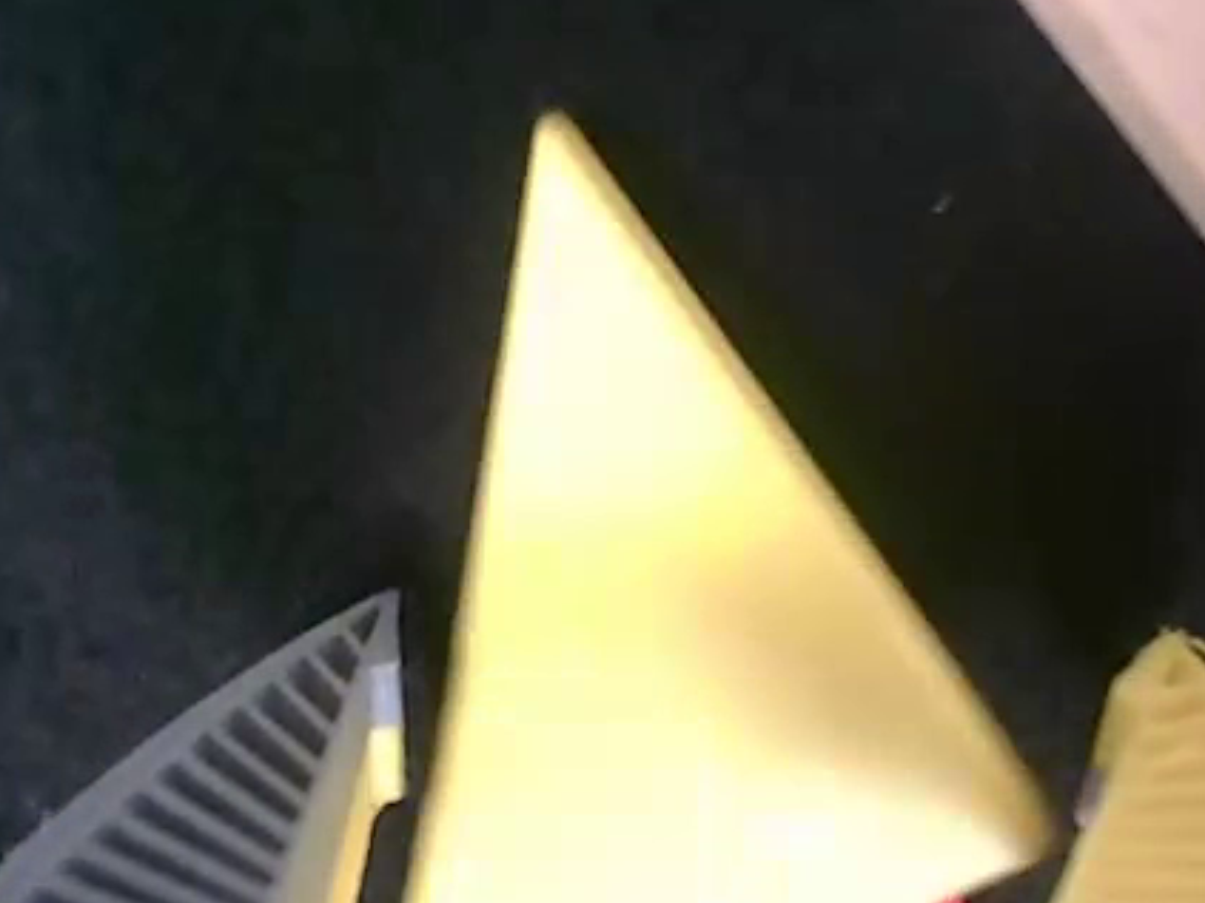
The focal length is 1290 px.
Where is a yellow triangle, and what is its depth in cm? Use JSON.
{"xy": [687, 679], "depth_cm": 10.4}
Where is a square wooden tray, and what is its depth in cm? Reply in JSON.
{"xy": [1200, 52], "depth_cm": 9.1}
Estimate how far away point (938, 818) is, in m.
0.104
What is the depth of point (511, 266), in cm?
10.1
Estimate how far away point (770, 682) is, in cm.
10.3
